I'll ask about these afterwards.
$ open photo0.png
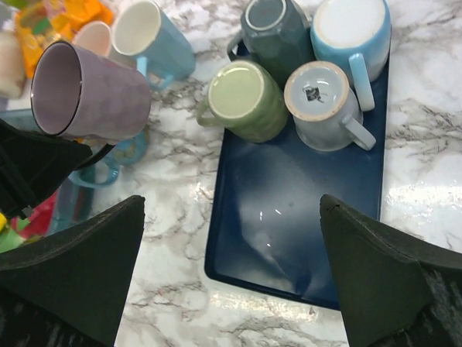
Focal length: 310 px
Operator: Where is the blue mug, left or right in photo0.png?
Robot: right
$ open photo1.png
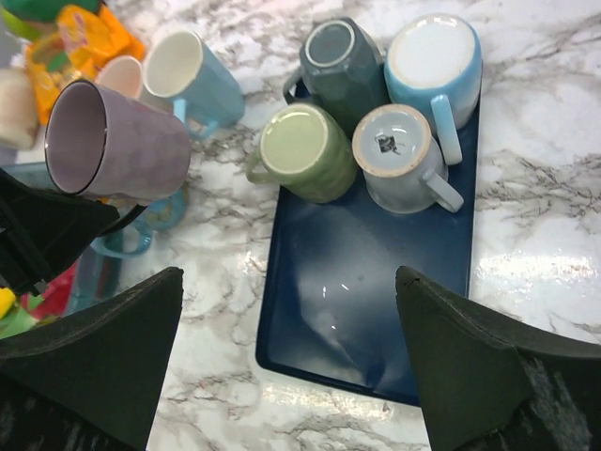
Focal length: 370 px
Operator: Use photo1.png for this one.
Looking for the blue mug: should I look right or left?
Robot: right
